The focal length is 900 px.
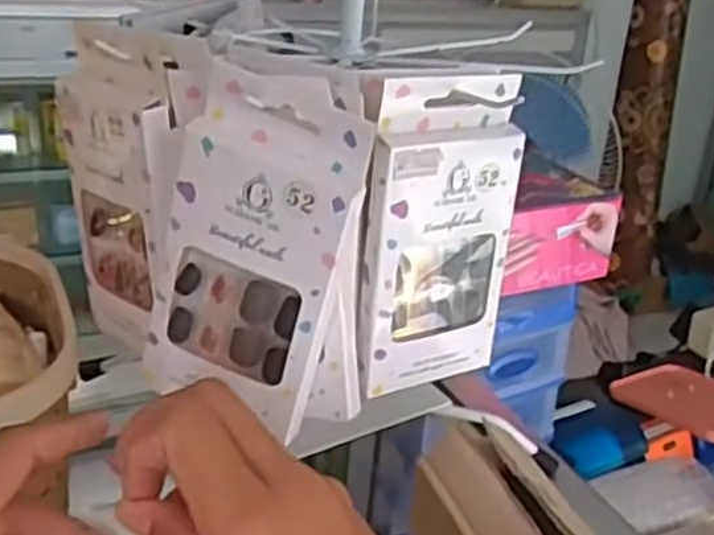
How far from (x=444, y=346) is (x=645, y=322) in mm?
2344

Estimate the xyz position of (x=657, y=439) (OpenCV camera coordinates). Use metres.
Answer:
(0.296, 0.170, 0.870)

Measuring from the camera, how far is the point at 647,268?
2549 millimetres

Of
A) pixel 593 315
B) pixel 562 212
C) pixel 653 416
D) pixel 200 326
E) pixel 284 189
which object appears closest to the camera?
pixel 284 189

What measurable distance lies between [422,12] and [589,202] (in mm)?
1458

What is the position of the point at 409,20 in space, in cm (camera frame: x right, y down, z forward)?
(11.6, -55.0, 199.4)

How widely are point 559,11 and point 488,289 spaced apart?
5.955 feet

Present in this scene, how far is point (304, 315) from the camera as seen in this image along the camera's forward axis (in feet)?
1.142

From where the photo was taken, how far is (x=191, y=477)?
0.869ft

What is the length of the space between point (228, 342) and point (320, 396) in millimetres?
44

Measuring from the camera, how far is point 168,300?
1.212 ft

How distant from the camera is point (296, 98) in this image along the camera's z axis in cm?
32.8

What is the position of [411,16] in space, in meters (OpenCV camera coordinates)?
(0.122, -0.558, 1.993)

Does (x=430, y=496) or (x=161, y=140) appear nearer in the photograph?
(x=161, y=140)

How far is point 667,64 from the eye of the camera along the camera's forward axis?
2.415 meters

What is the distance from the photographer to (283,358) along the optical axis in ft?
1.185

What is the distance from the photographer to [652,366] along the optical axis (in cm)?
98.1

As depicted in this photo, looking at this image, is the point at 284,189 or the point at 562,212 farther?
the point at 562,212

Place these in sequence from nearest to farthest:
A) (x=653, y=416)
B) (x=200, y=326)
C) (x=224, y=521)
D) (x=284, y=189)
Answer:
(x=224, y=521) → (x=284, y=189) → (x=200, y=326) → (x=653, y=416)

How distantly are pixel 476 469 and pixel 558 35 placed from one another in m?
1.862

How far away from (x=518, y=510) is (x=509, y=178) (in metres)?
0.140

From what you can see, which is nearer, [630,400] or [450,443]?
[450,443]

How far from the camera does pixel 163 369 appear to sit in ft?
1.246
